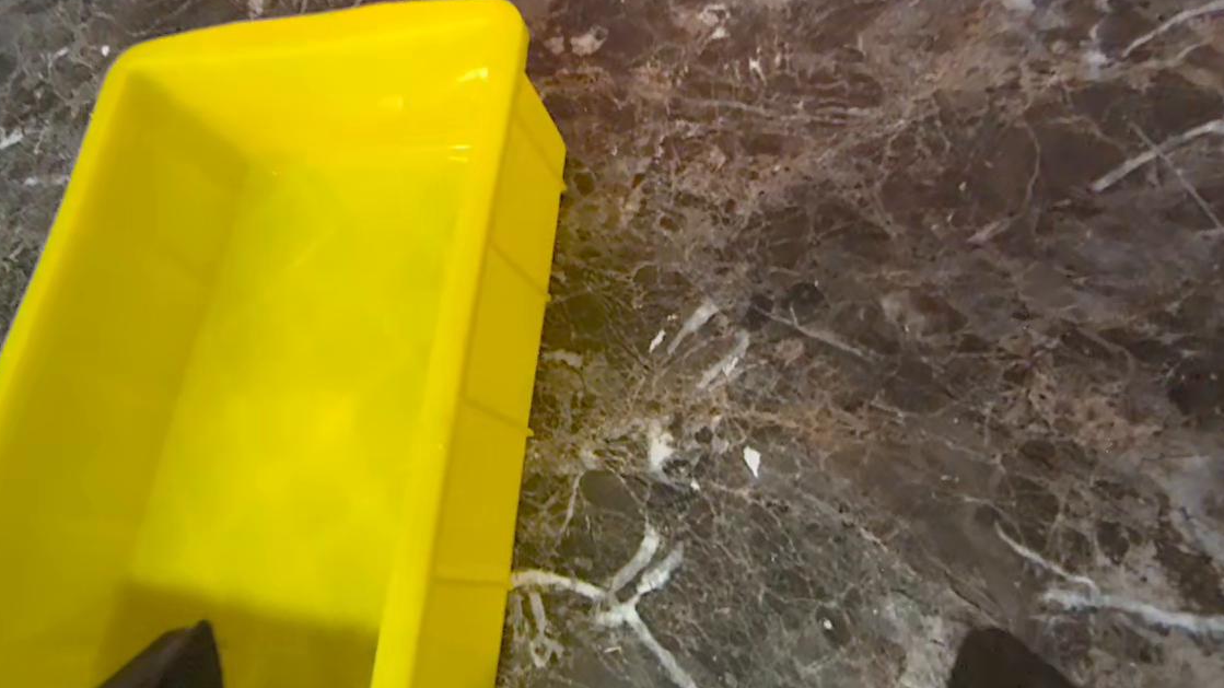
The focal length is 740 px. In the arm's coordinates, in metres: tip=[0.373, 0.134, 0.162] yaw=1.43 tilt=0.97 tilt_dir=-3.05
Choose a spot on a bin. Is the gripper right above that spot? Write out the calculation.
Bin: at (514, 251)
Where the gripper would land: (725, 655)
Offset right in the image ≈ -0.050 m
Offset up in the image ≈ 0.107 m
Image right, in the arm's axes = (cos(yaw), sin(yaw)) = (cos(1.43), sin(1.43)) = (0.140, 0.990)
Image up, in the arm's axes = (-sin(yaw), cos(yaw)) = (-0.990, 0.140)
Move = offset right * image right + offset up * image up = -0.050 * (0.140, 0.990) + 0.107 * (-0.990, 0.140) = (-0.113, -0.035) m
New position = tip + move = (0.373, 0.134) + (-0.113, -0.035) = (0.260, 0.099) m
Length of the move = sqrt((-0.113)^2 + (-0.035)^2) = 0.118 m
Lined up (within 0.02 m)? 0.118 >= 0.02, so no
